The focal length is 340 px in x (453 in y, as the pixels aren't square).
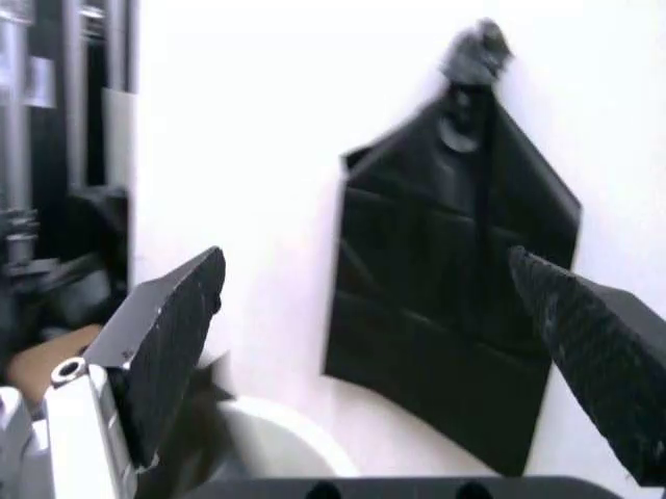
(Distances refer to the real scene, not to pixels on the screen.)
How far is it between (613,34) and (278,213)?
485mm

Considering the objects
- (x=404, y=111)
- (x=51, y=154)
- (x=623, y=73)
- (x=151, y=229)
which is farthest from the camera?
(x=51, y=154)

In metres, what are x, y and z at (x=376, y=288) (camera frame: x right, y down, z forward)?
(0.067, 0.042, 0.497)

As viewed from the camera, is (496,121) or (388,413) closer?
(496,121)

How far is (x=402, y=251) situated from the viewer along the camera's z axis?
1.548ft

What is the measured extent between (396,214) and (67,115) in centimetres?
115.9

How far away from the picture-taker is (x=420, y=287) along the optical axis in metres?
0.463

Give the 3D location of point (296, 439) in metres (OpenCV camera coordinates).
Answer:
(-0.036, 0.147, 0.349)

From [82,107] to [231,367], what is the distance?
0.907 m

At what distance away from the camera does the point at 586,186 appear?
0.385 meters

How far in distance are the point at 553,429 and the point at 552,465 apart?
0.037 meters

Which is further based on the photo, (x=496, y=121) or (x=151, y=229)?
(x=151, y=229)

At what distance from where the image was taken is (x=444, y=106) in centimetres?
42.7

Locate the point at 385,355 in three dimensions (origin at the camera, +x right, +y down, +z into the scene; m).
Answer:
(0.081, 0.117, 0.502)

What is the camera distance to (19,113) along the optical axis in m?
0.982

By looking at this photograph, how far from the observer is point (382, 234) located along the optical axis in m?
0.483

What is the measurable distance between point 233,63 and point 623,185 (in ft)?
1.963

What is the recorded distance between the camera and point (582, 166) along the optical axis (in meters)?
0.385

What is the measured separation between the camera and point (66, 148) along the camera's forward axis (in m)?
1.095

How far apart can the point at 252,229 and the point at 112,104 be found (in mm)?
782

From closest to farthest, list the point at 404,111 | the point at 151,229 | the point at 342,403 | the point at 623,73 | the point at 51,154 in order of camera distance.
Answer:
the point at 623,73 → the point at 404,111 → the point at 342,403 → the point at 151,229 → the point at 51,154

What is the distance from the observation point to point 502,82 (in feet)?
1.357

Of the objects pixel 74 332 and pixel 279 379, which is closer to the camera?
pixel 279 379
